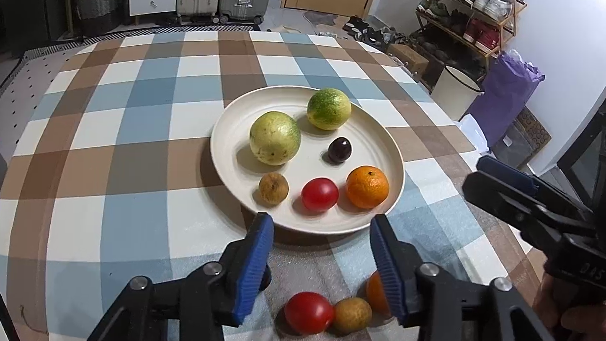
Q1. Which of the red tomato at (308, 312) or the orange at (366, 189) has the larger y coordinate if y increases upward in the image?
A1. the orange

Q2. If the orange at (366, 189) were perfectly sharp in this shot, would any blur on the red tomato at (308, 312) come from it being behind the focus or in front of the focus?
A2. in front of the focus

